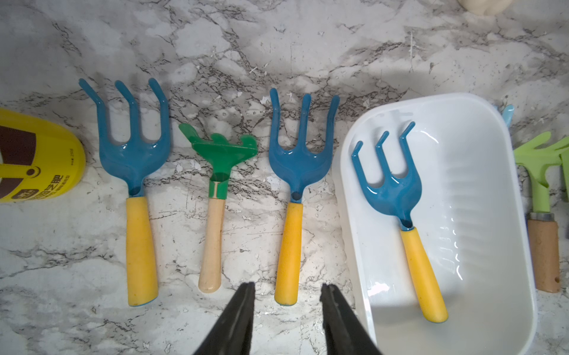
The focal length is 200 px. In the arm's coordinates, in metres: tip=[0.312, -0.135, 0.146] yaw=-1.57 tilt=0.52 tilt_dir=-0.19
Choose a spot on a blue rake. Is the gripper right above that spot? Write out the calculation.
Blue rake: pixel (300, 165)
Going straight down, the gripper lands at: (274, 231)
Gap right in the picture ≈ 0.030 m
Gap up in the picture ≈ 0.071 m
Picture right, in the arm's axes = (cos(yaw), sin(yaw)) = (cos(-1.57), sin(-1.57)) = (0.001, -1.000)
Picture up, in the arm's axes = (-sin(yaw), cos(yaw)) = (1.000, 0.001)
Move = gap right · picture right + gap up · picture up = 0.030 · (0.001, -1.000) + 0.071 · (1.000, 0.001) = (0.071, -0.030) m
Target = tip + move = (0.312, -0.135) + (0.071, -0.030) = (0.383, -0.165) m
Length of the move = √(0.071² + (-0.030)²) = 0.077 m
Lined up (within 0.02 m)? 0.077 ≥ 0.02, so no
